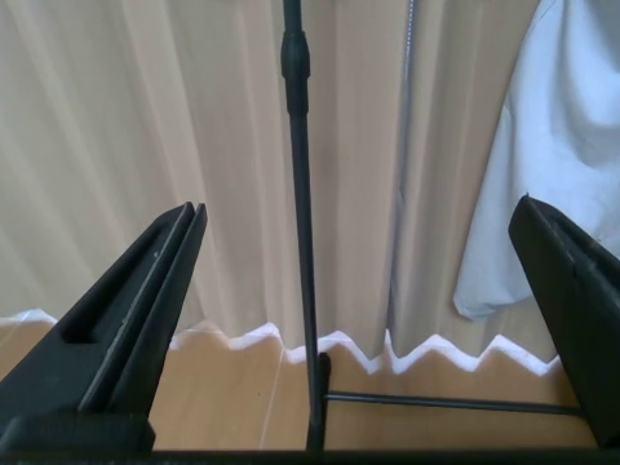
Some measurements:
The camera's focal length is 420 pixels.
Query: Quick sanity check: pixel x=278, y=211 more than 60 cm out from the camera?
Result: yes
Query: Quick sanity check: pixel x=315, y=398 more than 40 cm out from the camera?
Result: yes
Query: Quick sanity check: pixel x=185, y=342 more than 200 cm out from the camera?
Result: no
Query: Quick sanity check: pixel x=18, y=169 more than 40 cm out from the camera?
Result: yes
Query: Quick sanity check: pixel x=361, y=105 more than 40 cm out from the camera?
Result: yes
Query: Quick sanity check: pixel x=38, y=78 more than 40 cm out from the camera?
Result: yes
